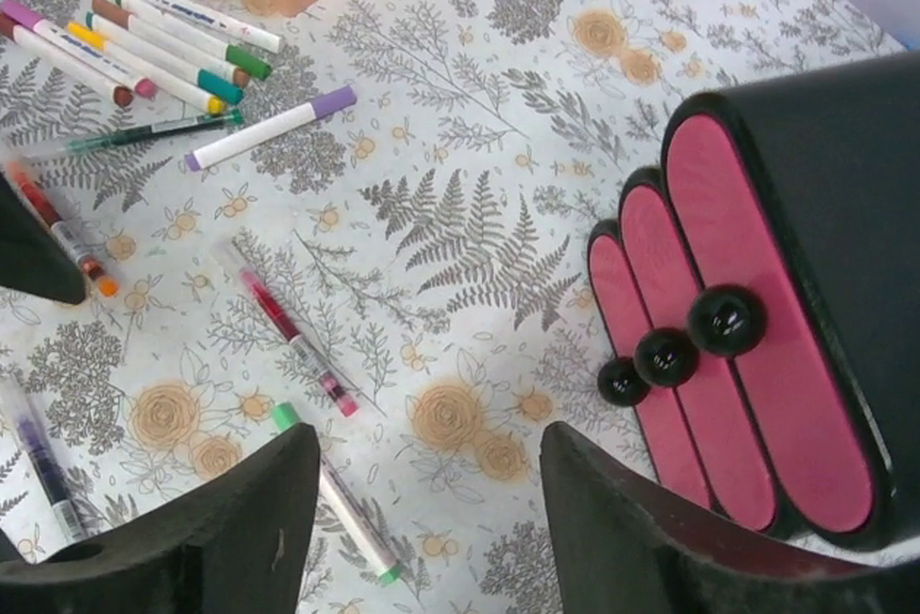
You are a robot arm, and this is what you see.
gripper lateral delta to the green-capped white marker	left by 2.6 centimeters
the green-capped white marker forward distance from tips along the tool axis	5.8 centimeters
